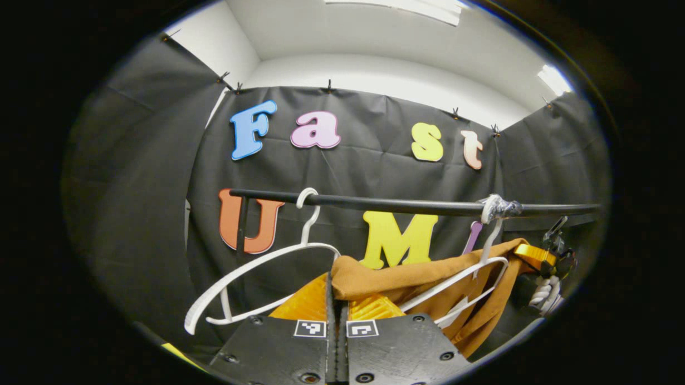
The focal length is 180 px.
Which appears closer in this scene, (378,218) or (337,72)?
(378,218)

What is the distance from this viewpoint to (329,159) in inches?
27.49

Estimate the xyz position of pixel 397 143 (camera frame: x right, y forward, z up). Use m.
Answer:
(0.241, 0.737, 0.241)

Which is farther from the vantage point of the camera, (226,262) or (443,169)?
(443,169)

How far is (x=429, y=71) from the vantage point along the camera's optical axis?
1.118 meters

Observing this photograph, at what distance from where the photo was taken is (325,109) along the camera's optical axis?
758mm

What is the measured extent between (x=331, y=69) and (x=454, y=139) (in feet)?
4.020

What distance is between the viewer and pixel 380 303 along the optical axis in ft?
0.295

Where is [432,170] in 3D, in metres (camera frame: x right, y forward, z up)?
(0.402, 0.729, 0.112)

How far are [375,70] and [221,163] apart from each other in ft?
4.781

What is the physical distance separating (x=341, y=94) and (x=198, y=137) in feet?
2.415

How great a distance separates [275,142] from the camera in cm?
69.6

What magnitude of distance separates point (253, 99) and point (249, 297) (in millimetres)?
1064

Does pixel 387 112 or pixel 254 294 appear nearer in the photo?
pixel 254 294

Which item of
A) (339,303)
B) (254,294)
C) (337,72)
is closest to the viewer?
(339,303)

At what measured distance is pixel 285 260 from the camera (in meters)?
0.588

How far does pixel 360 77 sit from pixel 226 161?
4.139ft

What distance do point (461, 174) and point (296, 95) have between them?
925mm

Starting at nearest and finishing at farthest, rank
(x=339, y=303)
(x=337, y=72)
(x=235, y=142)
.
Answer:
(x=339, y=303) < (x=235, y=142) < (x=337, y=72)

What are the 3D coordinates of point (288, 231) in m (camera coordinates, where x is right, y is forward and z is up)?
(-0.191, 0.608, -0.158)

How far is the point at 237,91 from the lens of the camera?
73.8 centimetres

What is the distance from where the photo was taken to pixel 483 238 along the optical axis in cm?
69.5

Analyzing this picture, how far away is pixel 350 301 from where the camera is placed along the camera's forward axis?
95 mm
